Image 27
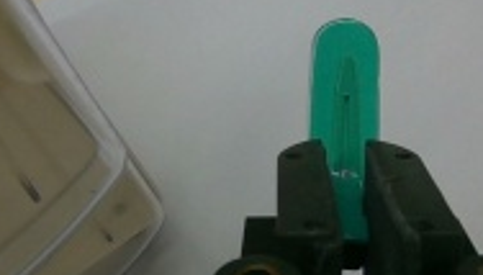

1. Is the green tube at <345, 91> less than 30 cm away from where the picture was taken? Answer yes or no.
yes
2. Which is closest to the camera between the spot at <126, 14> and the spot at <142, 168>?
spot at <142, 168>
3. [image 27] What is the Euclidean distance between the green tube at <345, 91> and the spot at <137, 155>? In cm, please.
15.4
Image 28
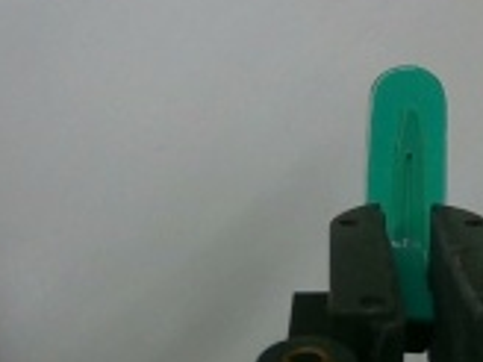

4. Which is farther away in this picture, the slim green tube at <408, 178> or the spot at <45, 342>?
spot at <45, 342>
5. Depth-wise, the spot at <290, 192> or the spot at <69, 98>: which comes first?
spot at <290, 192>
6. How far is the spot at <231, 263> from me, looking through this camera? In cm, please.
19.4
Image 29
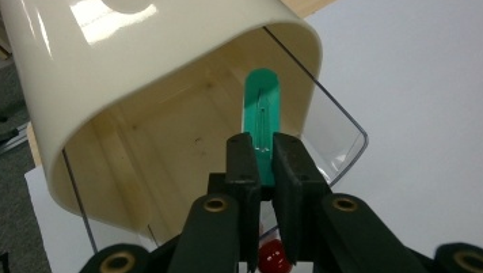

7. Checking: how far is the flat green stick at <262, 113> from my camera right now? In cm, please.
13.2
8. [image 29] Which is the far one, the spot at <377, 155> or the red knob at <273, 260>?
spot at <377, 155>
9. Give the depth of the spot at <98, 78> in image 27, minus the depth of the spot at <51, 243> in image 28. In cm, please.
8.1
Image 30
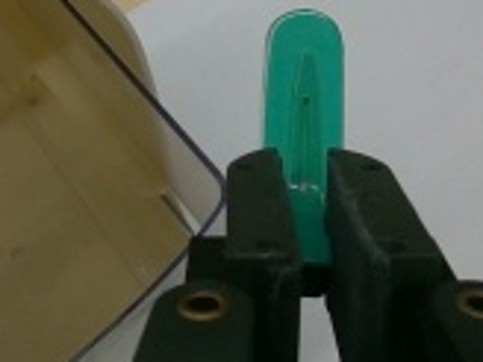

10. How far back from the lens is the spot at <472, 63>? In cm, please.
34.3
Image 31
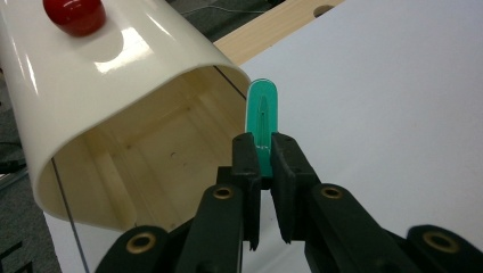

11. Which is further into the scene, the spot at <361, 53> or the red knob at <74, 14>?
spot at <361, 53>
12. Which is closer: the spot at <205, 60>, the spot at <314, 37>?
spot at <205, 60>
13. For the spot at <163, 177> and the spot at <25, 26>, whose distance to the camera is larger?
spot at <163, 177>
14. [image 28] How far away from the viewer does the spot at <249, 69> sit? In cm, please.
23.9
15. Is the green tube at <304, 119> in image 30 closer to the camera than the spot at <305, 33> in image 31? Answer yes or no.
yes
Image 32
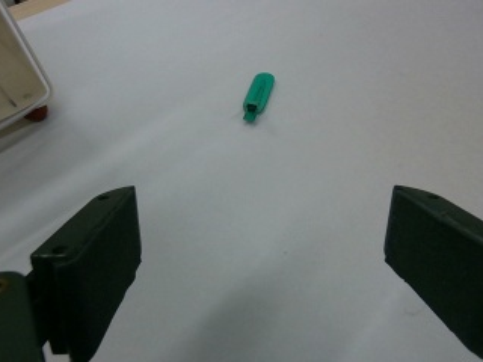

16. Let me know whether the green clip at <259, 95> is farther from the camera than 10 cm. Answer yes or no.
yes
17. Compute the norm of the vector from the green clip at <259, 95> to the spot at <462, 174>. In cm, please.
13.4
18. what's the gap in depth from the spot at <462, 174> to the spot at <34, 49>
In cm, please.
9.4
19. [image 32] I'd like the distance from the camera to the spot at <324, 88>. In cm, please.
24.2
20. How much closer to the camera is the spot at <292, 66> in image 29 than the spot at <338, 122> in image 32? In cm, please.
6.3
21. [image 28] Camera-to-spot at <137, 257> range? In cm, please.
20.3
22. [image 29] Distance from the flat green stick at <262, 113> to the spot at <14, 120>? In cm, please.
138.6
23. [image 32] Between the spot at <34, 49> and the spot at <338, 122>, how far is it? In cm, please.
26.9
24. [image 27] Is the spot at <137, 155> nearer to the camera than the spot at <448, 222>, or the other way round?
spot at <448, 222>
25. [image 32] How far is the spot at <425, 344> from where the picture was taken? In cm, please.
13.6
